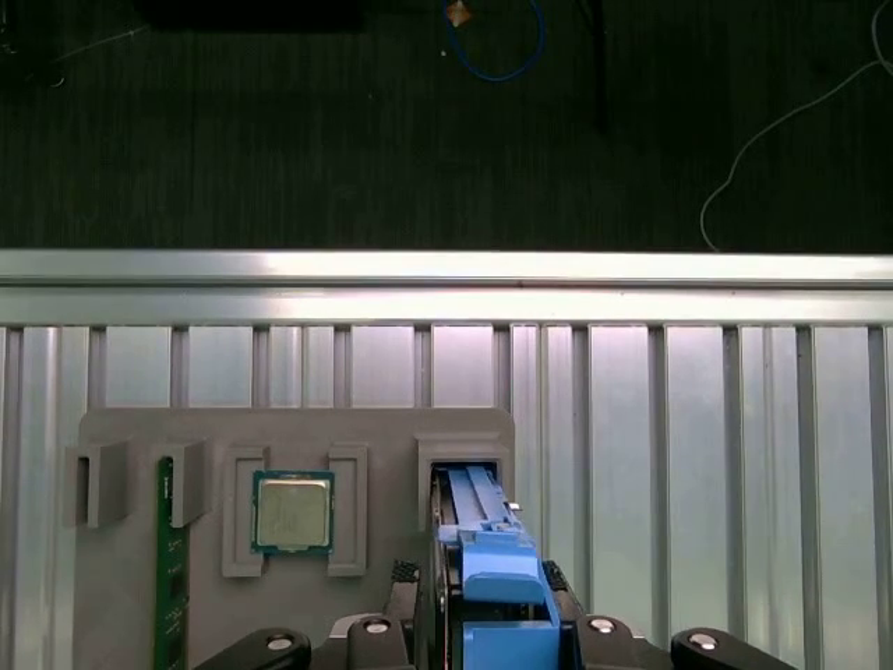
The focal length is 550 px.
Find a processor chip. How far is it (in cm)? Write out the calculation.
Position in the image: (290, 512)
Opposite edges: (293, 471), (293, 553)
Size in the image = 553 - 471 = 82 px
True size ≈ 3.7 cm
Depth = focal length * true size / size in the image = 550 * 3.7 / 82 = 24.8 cm
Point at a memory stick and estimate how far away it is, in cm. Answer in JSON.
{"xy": [172, 588], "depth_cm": 24.1}
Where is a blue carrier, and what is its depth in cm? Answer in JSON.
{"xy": [496, 566], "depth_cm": 12.8}
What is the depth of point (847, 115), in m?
1.172
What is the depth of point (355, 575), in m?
0.251
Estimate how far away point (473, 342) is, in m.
0.277
